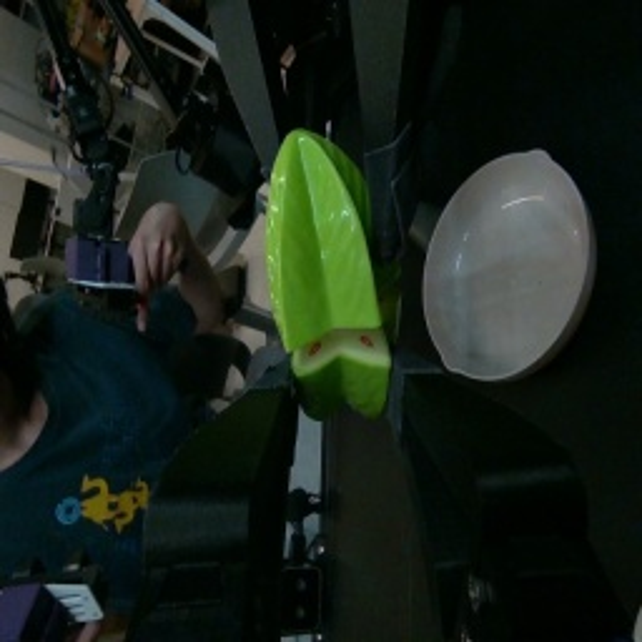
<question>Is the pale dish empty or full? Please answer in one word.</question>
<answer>Empty</answer>
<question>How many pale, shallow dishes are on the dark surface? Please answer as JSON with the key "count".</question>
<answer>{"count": 1}</answer>
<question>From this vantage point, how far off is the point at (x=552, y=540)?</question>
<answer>About 7.1 centimeters.</answer>
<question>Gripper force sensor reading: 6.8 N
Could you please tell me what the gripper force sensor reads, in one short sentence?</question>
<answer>The gripper force sensor reads 6.8 N.</answer>
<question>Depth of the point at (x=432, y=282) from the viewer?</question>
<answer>About 31.5 centimeters.</answer>
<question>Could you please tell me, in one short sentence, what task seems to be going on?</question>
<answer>The gripper seems to be moving a green starfruit, perhaps to put it in the pale dish.</answer>
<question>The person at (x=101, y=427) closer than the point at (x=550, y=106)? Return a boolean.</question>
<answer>False</answer>
